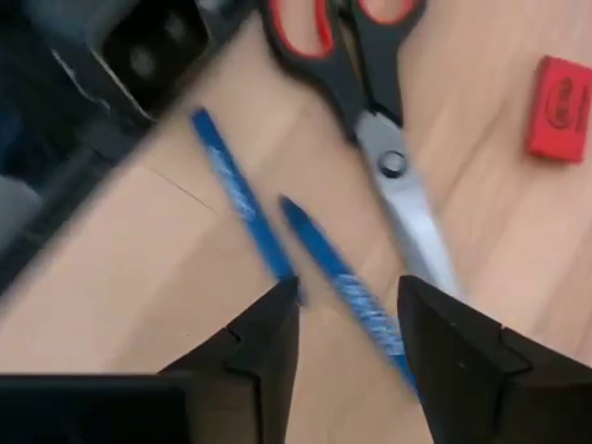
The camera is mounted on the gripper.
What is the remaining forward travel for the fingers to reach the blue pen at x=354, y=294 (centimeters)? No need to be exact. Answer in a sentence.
Only counting the approach direction, the blue pen at x=354, y=294 is forward of the fingertip plane by 3 cm.
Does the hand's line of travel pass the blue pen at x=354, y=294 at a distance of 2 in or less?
Yep
